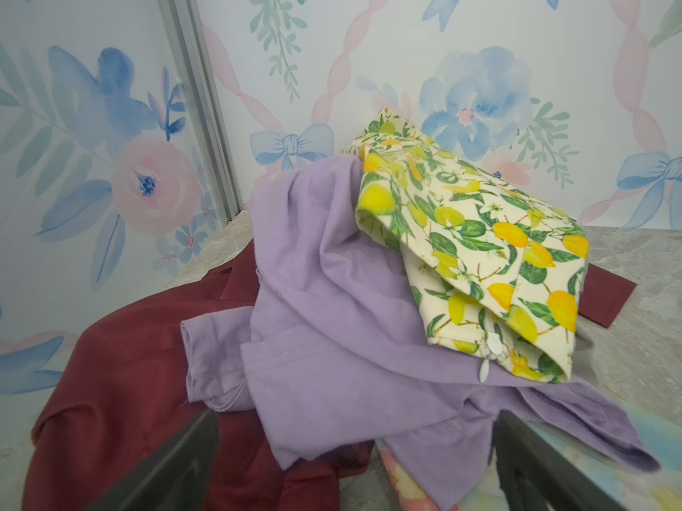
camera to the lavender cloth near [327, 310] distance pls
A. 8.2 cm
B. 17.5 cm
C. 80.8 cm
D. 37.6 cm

B

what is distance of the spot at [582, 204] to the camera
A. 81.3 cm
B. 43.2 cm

B

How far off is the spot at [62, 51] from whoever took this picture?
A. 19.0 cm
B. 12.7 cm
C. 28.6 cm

C

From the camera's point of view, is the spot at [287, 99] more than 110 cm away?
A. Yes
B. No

B

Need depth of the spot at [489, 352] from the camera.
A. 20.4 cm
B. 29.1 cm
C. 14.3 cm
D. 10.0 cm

C

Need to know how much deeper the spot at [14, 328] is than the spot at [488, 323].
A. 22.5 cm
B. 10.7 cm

B

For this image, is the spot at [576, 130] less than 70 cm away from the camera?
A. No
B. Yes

B

